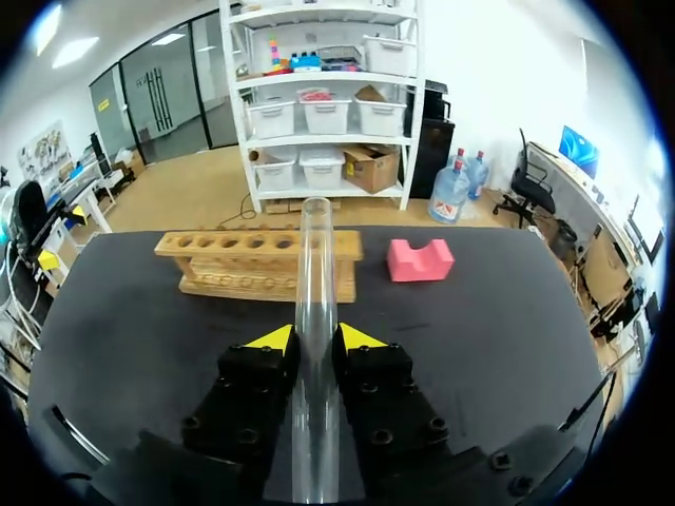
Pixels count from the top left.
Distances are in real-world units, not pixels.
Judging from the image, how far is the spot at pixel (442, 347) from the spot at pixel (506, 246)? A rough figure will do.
Approximately 27cm
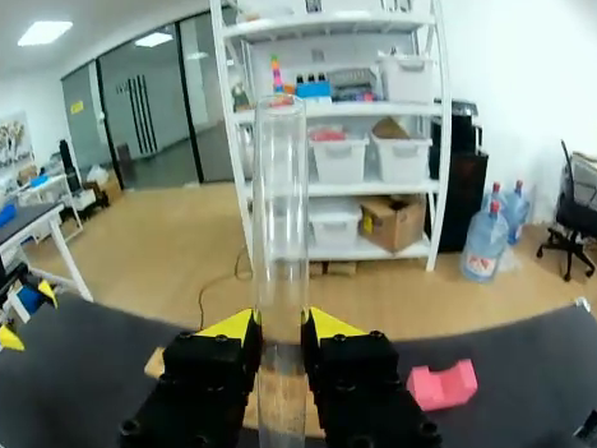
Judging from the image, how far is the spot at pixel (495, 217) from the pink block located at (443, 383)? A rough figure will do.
Approximately 141cm
